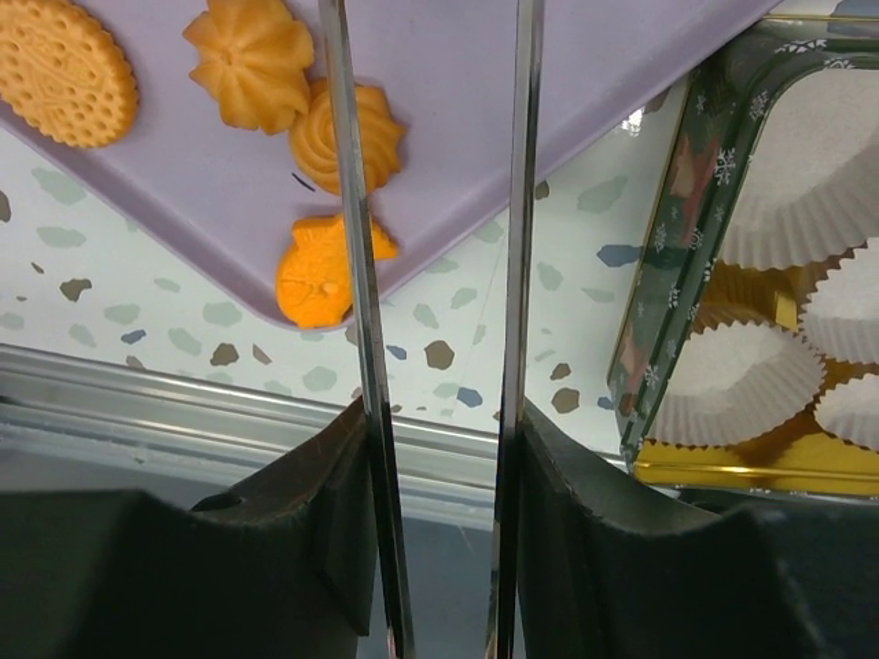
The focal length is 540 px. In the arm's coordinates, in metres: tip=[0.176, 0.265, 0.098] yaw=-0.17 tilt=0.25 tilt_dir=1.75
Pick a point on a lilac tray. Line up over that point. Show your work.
Lilac tray: at (209, 186)
Going straight down, the gripper lands at: (467, 246)
Gap right in the image ≈ -0.102 m
Gap up in the image ≈ 0.026 m
Image right, in the arm's axes = (cos(yaw), sin(yaw)) = (cos(-0.17), sin(-0.17)) = (0.986, -0.169)
Image up, in the arm's axes = (-sin(yaw), cos(yaw)) = (0.169, 0.986)
Move = gap right · image right + gap up · image up = -0.102 · (0.986, -0.169) + 0.026 · (0.169, 0.986) = (-0.096, 0.043) m
Goal = tip + move = (0.176, 0.265) + (-0.096, 0.043) = (0.080, 0.308) m
Length of the move = √((-0.096)² + 0.043²) = 0.105 m
Lined up before moving (within 0.02 m)? 0.105 ≥ 0.02, so no
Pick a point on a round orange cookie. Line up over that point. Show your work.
Round orange cookie: at (69, 83)
Going straight down, the gripper lands at: (467, 246)
Gap right in the image ≈ -0.132 m
Gap up in the image ≈ 0.066 m
Image right, in the arm's axes = (cos(yaw), sin(yaw)) = (cos(-0.17), sin(-0.17)) = (0.986, -0.169)
Image up, in the arm's axes = (-sin(yaw), cos(yaw)) = (0.169, 0.986)
Move = gap right · image right + gap up · image up = -0.132 · (0.986, -0.169) + 0.066 · (0.169, 0.986) = (-0.119, 0.087) m
Goal = tip + move = (0.176, 0.265) + (-0.119, 0.087) = (0.057, 0.352) m
Length of the move = √((-0.119)² + 0.087²) = 0.147 m
Lined up before moving (within 0.02 m)? 0.147 ≥ 0.02, so no
